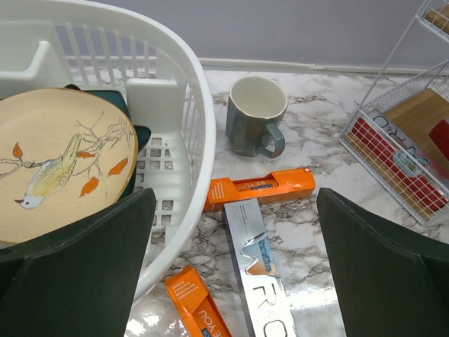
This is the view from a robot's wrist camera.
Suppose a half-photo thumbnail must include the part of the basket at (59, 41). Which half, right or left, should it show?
left
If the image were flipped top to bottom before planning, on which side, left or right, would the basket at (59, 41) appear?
left
